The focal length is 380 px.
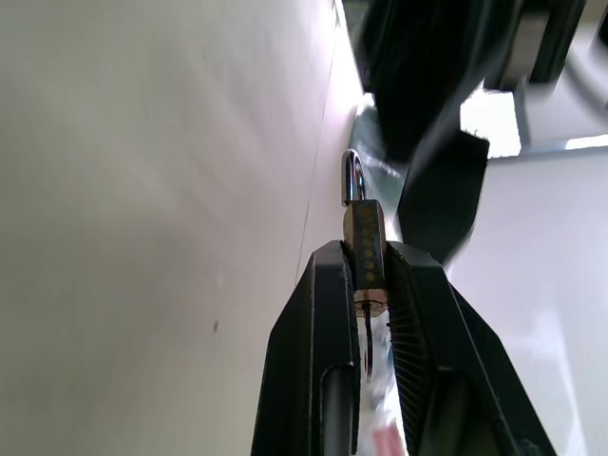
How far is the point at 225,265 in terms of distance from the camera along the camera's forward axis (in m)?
0.215

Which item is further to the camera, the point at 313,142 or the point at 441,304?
the point at 313,142

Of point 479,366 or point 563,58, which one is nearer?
point 479,366

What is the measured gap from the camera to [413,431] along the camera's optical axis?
6.6cm

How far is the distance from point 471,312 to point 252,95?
23.8 centimetres

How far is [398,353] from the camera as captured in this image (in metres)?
0.074

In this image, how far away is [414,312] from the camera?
67 millimetres

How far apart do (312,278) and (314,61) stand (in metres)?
0.383

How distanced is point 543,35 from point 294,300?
111 millimetres

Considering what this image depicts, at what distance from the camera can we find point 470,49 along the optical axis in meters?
0.106

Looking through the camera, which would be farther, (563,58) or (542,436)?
(563,58)

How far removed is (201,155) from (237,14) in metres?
0.121

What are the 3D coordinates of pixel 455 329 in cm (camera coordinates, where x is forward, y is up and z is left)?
(6.3, -1.7, -2.6)

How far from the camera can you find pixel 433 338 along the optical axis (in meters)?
0.061

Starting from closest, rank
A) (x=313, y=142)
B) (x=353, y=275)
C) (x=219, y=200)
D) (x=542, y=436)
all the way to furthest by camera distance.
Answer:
(x=542, y=436), (x=353, y=275), (x=219, y=200), (x=313, y=142)

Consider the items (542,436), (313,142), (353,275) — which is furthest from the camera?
(313,142)

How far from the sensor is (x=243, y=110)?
0.831ft

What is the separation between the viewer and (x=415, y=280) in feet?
0.238

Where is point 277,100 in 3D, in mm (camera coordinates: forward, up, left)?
(311, 106, 18)

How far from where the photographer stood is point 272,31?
31.2 centimetres

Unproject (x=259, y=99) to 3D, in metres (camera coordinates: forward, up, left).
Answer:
(0.280, 0.096, 0.030)

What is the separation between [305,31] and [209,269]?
0.978 feet

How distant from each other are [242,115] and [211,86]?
0.038 meters
